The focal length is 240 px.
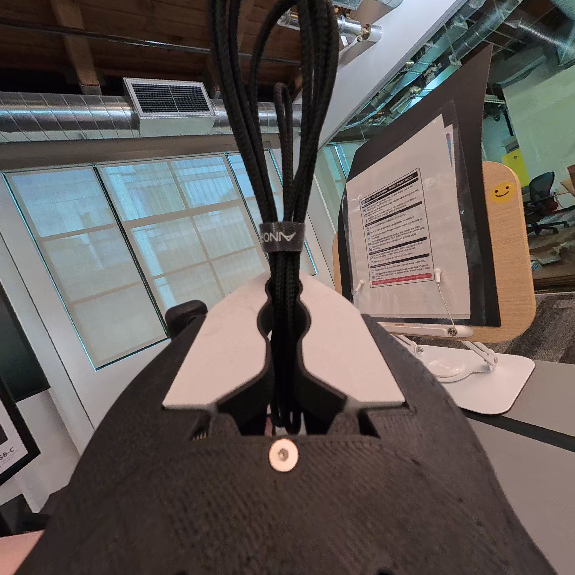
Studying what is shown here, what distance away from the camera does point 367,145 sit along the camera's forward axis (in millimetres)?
576

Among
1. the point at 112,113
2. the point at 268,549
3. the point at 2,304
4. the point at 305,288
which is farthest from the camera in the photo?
the point at 112,113

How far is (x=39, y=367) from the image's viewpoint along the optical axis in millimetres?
1112

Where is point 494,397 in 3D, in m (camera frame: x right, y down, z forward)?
(0.315, 0.167, 0.368)

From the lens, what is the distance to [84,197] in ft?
8.36

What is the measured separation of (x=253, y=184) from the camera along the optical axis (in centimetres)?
10.5

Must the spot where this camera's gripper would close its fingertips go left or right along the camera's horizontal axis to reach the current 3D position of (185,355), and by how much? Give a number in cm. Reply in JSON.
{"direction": "left", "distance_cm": 3.2}

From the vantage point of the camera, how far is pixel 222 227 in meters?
3.24

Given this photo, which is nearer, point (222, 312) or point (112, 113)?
point (222, 312)

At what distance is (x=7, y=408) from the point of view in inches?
27.55

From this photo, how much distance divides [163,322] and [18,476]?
4.912 feet

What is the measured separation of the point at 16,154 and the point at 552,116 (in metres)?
7.88

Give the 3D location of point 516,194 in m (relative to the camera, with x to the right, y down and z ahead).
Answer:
(0.270, -0.109, 0.284)

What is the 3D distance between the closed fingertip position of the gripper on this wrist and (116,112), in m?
2.82

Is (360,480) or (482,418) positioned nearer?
(360,480)

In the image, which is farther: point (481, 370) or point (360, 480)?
point (481, 370)

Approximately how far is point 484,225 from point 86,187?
3.43 meters

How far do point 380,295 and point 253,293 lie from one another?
1.291 ft

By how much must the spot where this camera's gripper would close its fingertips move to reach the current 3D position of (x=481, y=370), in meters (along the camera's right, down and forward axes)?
(0.343, 0.153, 0.281)

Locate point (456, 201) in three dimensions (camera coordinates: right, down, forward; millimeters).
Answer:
(234, -119, 334)

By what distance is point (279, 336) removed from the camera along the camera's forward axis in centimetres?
11.4

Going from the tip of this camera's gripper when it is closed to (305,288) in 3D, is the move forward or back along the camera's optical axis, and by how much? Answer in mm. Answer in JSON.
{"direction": "back", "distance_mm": 34}

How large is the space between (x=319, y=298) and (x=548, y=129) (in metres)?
7.16

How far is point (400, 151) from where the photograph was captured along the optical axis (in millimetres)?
402

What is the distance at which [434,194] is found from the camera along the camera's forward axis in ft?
1.18

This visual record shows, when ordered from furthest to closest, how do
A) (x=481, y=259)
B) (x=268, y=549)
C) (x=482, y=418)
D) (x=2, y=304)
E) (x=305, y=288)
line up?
(x=2, y=304), (x=482, y=418), (x=481, y=259), (x=305, y=288), (x=268, y=549)

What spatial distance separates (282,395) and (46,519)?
2.11 meters
